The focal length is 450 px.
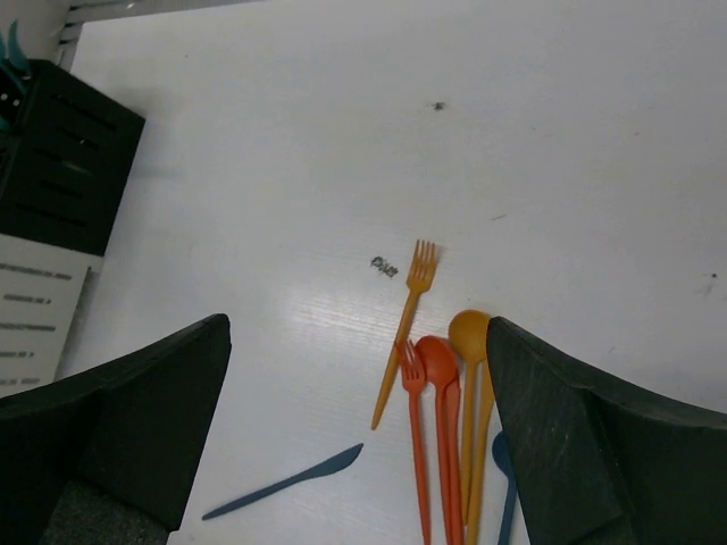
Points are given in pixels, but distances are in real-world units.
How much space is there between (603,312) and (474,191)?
15.2 cm

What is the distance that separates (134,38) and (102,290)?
0.359 m

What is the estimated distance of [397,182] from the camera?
0.441 m

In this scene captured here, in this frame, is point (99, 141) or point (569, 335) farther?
point (99, 141)

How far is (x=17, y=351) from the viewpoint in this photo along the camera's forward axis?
48.6 cm

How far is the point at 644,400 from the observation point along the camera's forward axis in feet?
0.258

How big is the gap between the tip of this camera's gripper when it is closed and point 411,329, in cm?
26.5

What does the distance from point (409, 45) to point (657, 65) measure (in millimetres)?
231

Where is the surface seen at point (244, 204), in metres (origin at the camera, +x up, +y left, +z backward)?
(0.072, 0.145, -0.500)

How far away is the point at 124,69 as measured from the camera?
0.616 meters

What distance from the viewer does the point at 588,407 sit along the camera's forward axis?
0.078 metres

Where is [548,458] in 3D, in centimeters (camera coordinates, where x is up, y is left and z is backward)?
(-4.1, -3.8, -9.6)

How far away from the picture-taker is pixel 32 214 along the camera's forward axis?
0.473m

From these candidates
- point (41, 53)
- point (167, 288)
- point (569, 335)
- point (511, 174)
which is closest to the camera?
point (569, 335)

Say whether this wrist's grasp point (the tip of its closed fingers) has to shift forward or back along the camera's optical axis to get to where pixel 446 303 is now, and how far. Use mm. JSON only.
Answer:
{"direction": "forward", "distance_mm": 253}

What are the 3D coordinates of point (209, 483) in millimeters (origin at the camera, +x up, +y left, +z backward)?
(-218, 167, -451)

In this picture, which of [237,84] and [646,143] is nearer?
[646,143]

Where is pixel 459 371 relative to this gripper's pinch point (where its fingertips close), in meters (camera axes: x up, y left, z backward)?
(-0.070, -0.080, -0.237)

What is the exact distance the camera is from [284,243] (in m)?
0.473

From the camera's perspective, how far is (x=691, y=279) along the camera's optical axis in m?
0.340

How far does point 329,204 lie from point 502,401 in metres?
0.359

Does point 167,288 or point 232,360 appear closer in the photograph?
point 232,360

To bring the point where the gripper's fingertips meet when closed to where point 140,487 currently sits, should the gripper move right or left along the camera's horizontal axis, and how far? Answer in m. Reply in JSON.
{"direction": "left", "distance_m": 0.044}

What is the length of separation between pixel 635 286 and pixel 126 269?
547mm

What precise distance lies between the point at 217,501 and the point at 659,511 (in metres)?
0.474

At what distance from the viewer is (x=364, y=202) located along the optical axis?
449 millimetres

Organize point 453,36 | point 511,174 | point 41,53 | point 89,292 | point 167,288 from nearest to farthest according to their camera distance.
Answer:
1. point 511,174
2. point 453,36
3. point 167,288
4. point 89,292
5. point 41,53
